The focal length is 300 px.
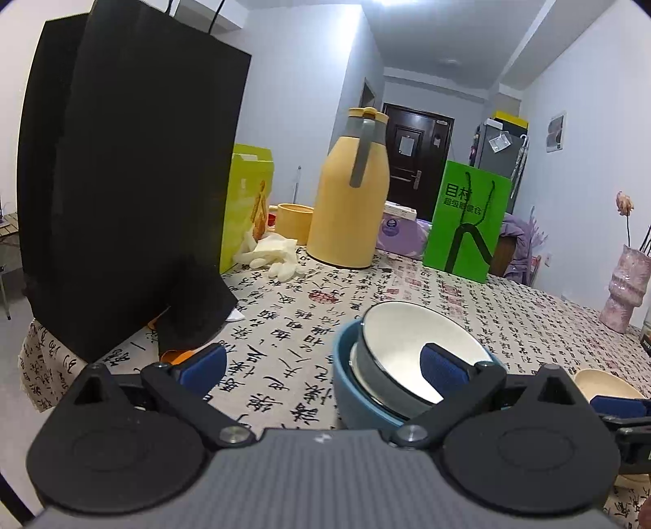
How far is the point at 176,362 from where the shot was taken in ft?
0.813

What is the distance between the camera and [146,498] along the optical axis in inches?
1.37

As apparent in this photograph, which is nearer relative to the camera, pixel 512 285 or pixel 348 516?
pixel 348 516

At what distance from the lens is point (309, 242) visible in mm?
619

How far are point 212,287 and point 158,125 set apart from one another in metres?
0.195

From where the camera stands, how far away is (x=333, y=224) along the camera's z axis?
568 millimetres

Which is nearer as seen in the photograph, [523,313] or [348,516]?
[348,516]

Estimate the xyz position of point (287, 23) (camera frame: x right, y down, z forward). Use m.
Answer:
(-0.391, -2.662, 2.456)

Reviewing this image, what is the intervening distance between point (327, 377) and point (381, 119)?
1.563 ft

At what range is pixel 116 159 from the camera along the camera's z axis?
0.195 meters

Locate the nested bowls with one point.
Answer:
[391, 366]

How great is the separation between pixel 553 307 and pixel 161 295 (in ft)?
2.850

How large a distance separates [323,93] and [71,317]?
9.857 ft

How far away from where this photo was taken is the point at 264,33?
255.1 cm

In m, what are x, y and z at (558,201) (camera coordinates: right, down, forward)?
(1.739, -0.511, 1.712)

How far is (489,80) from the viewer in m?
3.191

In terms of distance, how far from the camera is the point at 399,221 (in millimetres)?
742

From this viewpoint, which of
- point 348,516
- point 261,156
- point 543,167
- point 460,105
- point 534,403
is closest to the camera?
point 348,516
